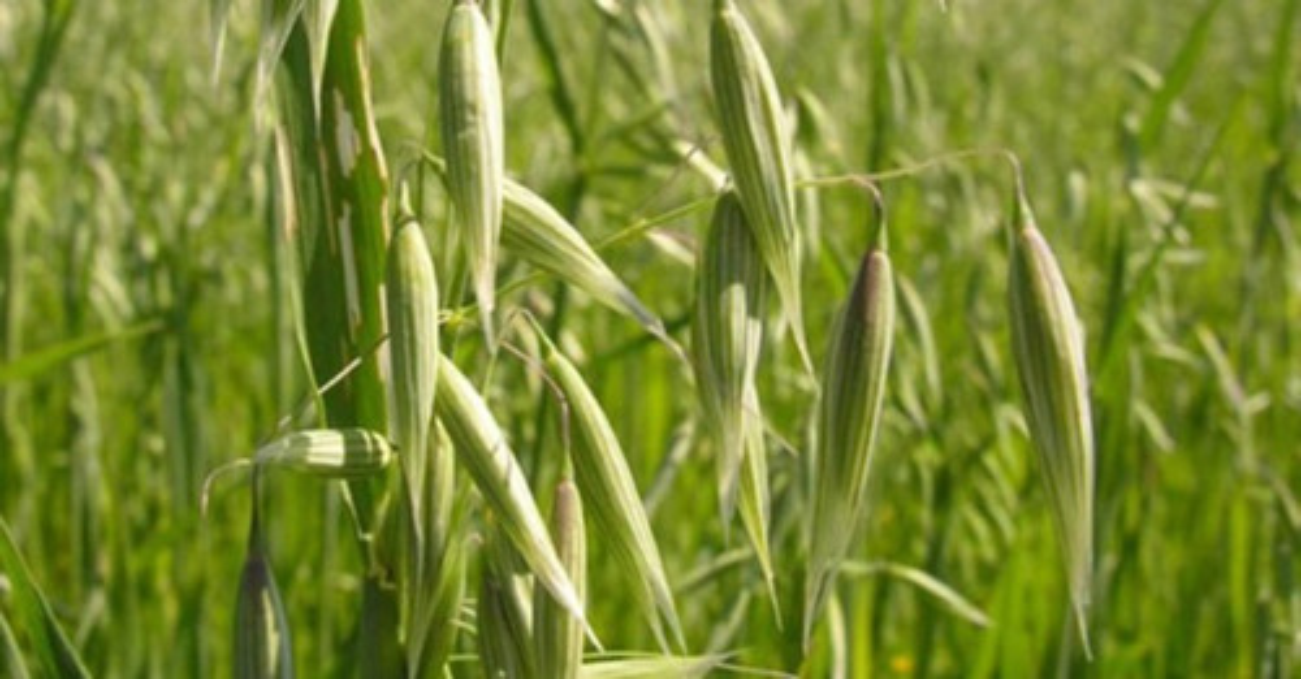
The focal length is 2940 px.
How long would the striped seed husk located at (1055, 396) be if I held it up to a ruler in inches?
It's 1.0 in long.

Tell me how far into the scene the striped seed husk located at (1055, 396) sits, measured from the camera. (Unit: inches)
Its depth is about 6.4 in.

